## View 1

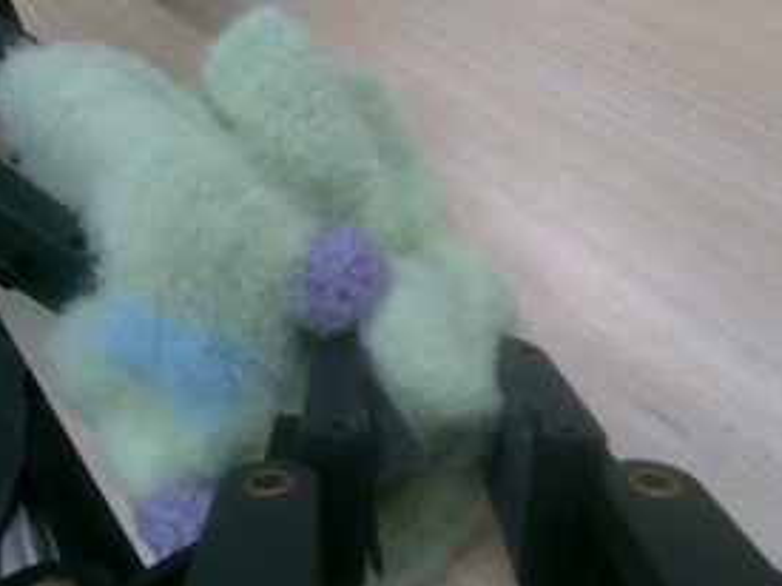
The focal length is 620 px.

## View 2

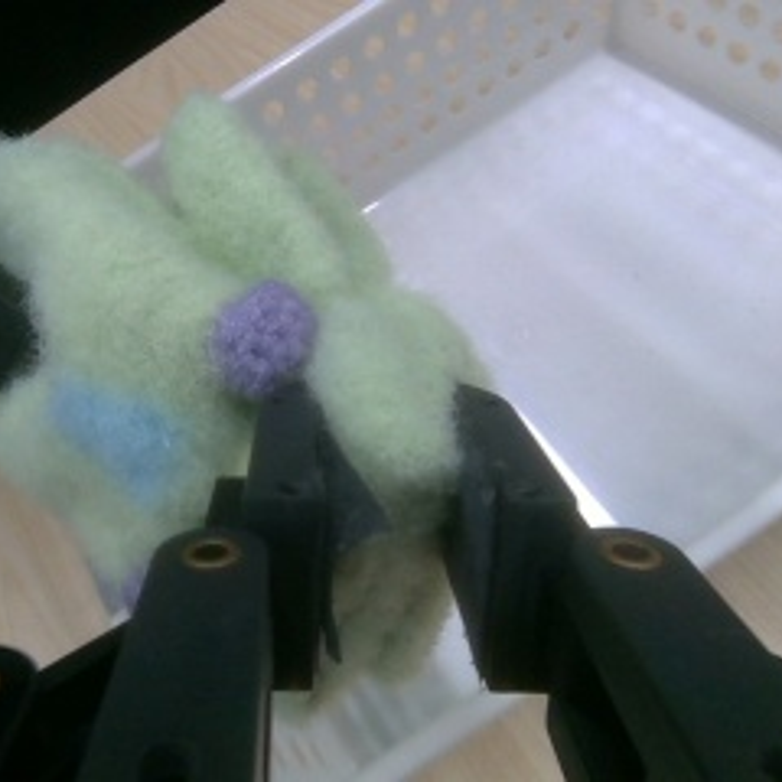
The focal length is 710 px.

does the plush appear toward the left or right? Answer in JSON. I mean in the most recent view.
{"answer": "left"}
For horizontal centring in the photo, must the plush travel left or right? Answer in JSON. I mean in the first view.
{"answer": "right"}
